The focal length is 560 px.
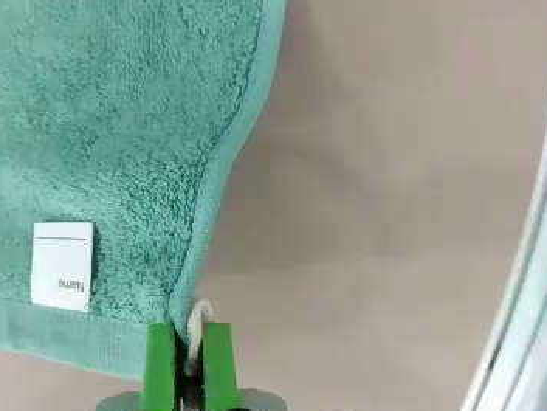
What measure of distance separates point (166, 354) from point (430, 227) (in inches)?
4.84

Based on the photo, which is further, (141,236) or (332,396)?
(332,396)

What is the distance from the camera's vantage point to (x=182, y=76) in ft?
0.608

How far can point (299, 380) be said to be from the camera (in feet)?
0.819

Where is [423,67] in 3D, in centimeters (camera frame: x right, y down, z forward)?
(5.3, -4.8, 18.8)

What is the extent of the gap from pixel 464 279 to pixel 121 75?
0.156 metres

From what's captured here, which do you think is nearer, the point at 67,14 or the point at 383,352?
the point at 67,14

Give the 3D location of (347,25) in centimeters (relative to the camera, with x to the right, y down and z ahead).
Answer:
(2.6, -6.0, 18.3)

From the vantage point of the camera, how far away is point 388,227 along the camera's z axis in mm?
215

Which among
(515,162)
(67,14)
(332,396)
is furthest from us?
(332,396)

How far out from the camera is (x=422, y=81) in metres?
0.190

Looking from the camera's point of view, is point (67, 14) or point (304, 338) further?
point (304, 338)

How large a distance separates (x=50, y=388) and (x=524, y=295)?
0.327 metres

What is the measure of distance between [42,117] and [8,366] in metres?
0.140

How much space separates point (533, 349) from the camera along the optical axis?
410 mm

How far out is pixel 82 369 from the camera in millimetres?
253

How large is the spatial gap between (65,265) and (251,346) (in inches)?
3.44

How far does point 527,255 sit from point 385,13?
0.261m

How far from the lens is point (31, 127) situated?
19.4 centimetres

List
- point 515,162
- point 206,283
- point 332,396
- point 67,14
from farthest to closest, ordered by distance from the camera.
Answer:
point 332,396 → point 206,283 → point 515,162 → point 67,14

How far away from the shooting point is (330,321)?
0.235 meters

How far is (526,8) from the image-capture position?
0.582 ft

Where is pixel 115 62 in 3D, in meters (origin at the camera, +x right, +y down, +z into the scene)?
(-0.053, -0.049, 0.183)
